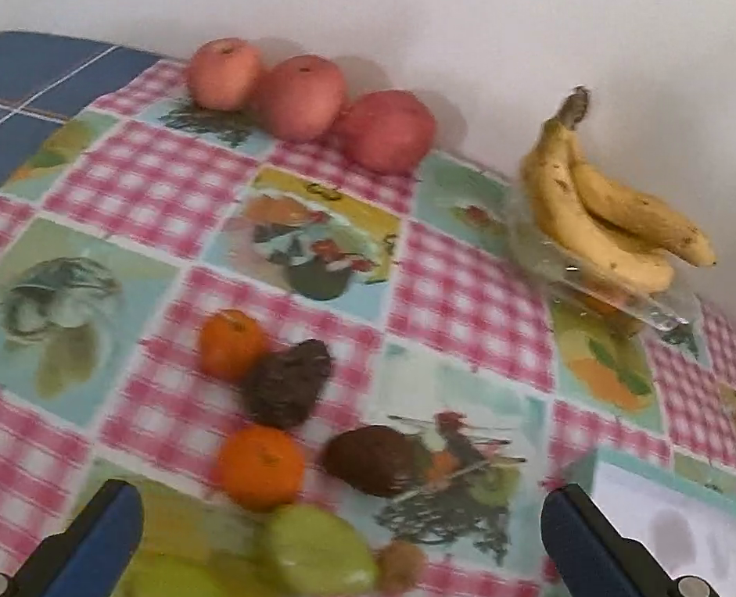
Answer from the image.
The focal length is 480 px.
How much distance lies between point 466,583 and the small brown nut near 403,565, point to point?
About 4.9 cm apart.
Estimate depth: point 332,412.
25.0 cm or so.
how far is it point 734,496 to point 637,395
About 14.7 cm, straight-line.
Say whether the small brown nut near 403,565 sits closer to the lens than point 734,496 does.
Yes
